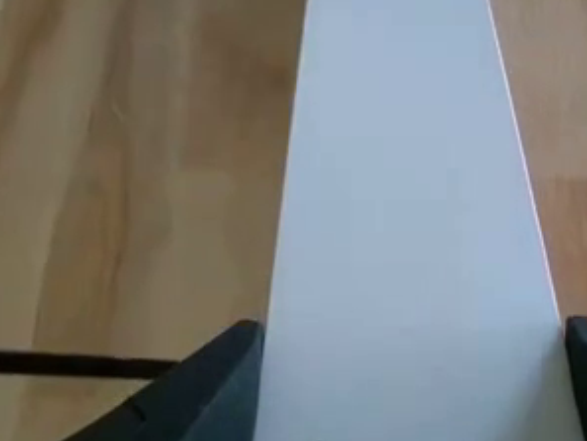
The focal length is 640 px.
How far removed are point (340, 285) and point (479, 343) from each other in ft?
0.08

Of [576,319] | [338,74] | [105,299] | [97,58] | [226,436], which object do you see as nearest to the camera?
[226,436]

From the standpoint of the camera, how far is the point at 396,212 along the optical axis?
4.29 inches

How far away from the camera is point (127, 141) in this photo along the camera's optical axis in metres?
0.27

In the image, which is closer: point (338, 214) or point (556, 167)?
point (338, 214)

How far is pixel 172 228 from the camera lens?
24.6 cm

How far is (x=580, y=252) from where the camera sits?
225 mm

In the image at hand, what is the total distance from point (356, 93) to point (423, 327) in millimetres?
54

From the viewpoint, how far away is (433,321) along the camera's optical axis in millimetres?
96

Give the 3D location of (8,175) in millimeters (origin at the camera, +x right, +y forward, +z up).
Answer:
(-111, 264, 18)

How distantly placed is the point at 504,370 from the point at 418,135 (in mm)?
49

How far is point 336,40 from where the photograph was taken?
14.0 centimetres

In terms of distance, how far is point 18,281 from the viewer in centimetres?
24.3

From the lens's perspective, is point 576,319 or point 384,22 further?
point 384,22

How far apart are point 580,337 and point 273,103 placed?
19.4 centimetres

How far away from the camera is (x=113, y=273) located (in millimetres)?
240

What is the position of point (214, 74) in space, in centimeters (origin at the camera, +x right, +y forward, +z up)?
(-3.2, 27.6, 6.1)

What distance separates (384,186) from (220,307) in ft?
0.43

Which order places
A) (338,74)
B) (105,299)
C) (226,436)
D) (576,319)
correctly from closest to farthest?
(226,436) → (576,319) → (338,74) → (105,299)

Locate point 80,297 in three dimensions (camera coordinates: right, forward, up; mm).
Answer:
(-76, 238, -28)

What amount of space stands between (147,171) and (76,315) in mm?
61

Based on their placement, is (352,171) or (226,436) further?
(352,171)

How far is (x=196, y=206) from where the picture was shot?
0.25m
